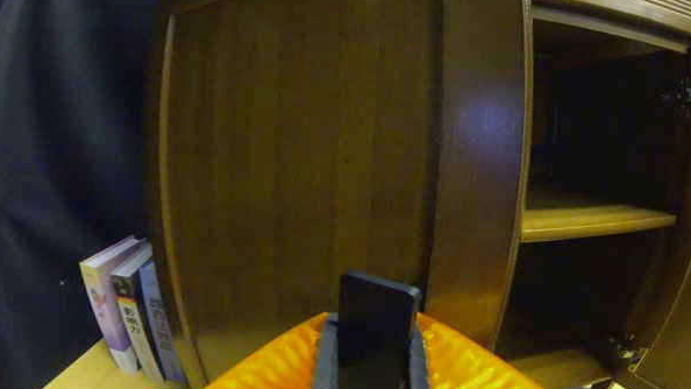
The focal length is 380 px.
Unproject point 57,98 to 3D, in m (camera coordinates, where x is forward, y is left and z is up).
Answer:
(0.635, 0.662, 0.212)

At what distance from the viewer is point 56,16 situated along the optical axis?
57.6 cm

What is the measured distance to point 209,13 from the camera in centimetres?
22.2

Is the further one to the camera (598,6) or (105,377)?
(105,377)

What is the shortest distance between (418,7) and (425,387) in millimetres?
162

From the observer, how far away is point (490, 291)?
0.483ft

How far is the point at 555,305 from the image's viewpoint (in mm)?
605

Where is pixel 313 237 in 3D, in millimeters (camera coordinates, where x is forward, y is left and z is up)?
(201, 17, -27)

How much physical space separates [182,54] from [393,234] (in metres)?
0.220

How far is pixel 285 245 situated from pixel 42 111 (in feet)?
2.696

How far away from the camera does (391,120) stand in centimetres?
16.2

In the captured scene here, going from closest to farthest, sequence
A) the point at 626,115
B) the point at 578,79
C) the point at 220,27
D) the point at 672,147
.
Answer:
the point at 220,27 < the point at 672,147 < the point at 626,115 < the point at 578,79

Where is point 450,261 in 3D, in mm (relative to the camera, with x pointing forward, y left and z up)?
(155, -45, -34)

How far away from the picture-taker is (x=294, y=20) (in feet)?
0.585

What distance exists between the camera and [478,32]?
0.417 ft

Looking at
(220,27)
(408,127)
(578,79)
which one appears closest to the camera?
(408,127)

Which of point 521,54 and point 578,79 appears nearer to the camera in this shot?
point 521,54

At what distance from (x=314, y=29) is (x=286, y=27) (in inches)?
0.80

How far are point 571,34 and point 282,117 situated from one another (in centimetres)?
32.7

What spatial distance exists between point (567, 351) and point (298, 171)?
554mm

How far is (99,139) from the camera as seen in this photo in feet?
2.236

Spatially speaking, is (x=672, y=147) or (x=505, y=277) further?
(x=672, y=147)

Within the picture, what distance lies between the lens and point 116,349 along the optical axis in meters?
0.488
